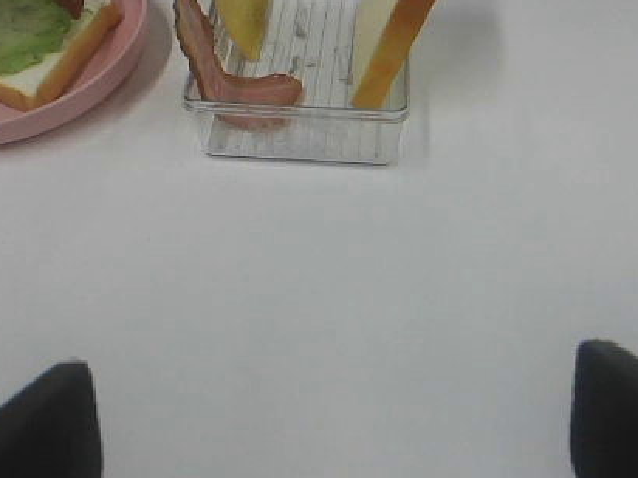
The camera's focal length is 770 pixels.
point (219, 370) camera range: 0.393 m.
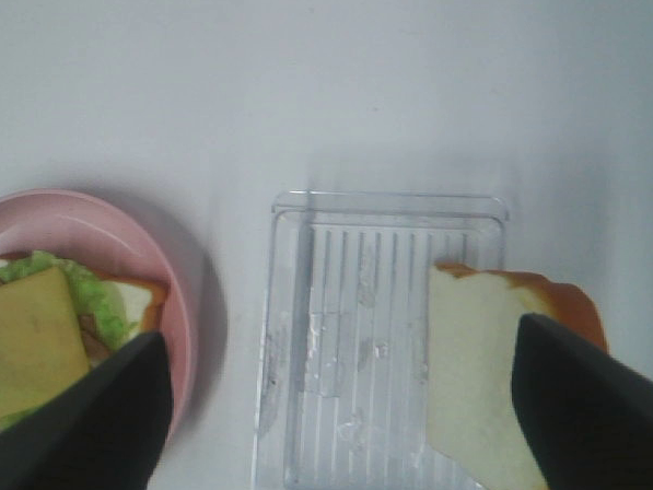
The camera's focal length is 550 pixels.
point (138, 459) camera range: 0.105 m.
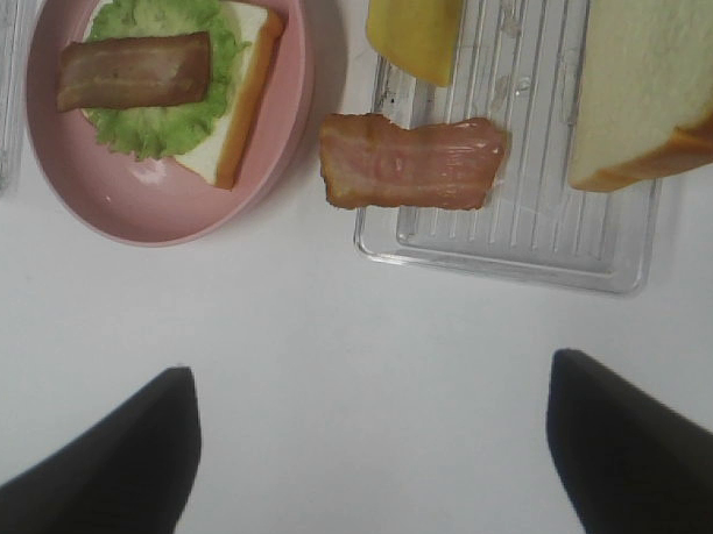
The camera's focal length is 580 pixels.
point (646, 240) camera range: 0.289 m.
